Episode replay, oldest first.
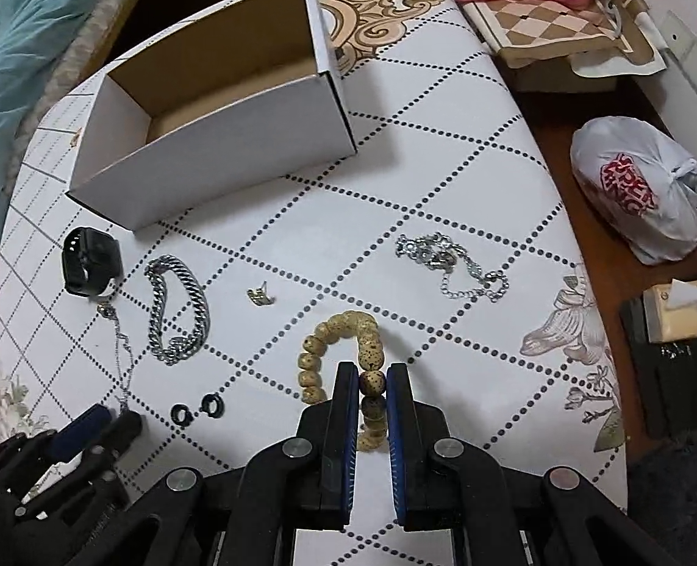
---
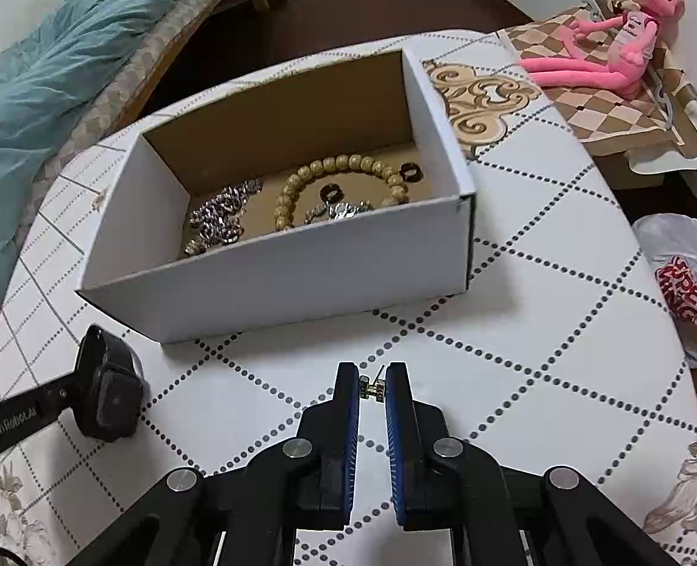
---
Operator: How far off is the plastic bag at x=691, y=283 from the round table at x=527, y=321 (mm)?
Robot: 446 millimetres
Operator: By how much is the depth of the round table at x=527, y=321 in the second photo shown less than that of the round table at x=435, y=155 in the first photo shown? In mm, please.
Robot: 47 millimetres
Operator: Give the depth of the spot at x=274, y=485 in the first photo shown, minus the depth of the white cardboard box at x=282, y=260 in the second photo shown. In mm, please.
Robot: -70 millimetres
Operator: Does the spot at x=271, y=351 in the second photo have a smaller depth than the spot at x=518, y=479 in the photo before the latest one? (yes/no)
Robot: no
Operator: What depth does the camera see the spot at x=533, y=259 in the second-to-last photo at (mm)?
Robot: 178 millimetres
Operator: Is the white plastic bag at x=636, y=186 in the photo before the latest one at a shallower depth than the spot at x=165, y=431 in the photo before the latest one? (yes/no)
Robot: no
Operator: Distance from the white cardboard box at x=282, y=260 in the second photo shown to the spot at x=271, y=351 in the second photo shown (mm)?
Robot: 65 millimetres
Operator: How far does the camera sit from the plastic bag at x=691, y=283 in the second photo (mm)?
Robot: 364 millimetres
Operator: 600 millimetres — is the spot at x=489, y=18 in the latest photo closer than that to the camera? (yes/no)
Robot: no
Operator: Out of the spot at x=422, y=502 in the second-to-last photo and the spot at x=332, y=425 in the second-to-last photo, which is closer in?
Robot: the spot at x=422, y=502 in the second-to-last photo
